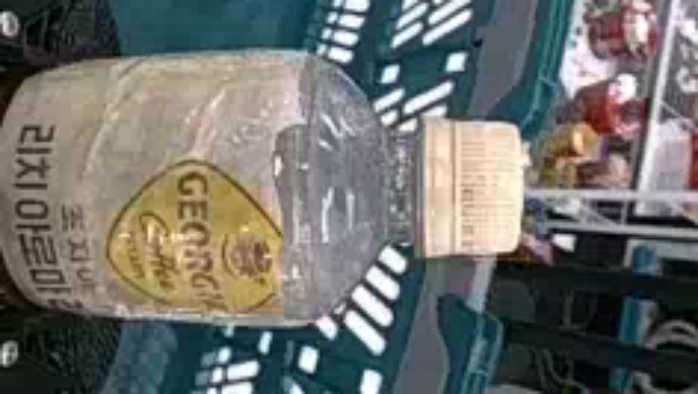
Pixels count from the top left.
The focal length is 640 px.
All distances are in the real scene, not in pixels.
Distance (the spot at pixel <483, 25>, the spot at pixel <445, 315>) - 15 centimetres.
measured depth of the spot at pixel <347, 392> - 32 centimetres.
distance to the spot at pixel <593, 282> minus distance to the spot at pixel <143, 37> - 85 centimetres.
